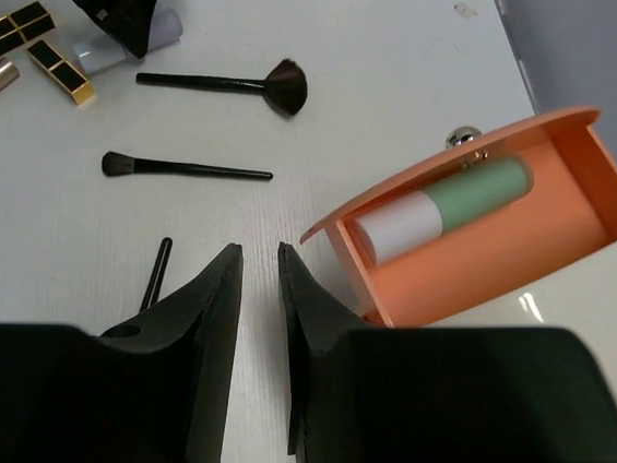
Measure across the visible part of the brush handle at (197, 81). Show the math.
True size ≈ 13.9 cm
Opposite edges: (136, 78), (264, 86)
Apparent size = √((264 - 136)² + (86 - 78)²) = 128 px
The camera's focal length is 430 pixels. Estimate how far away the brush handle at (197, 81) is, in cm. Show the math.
Distance = focal length × true size / apparent size = 430 × 13.9 / 128 = 46.7 cm
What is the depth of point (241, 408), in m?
0.378
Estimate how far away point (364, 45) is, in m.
0.531
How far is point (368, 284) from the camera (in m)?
0.221
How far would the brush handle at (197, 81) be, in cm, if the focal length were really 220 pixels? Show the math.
Distance = focal length × true size / apparent size = 220 × 13.9 / 128 = 23.9 cm
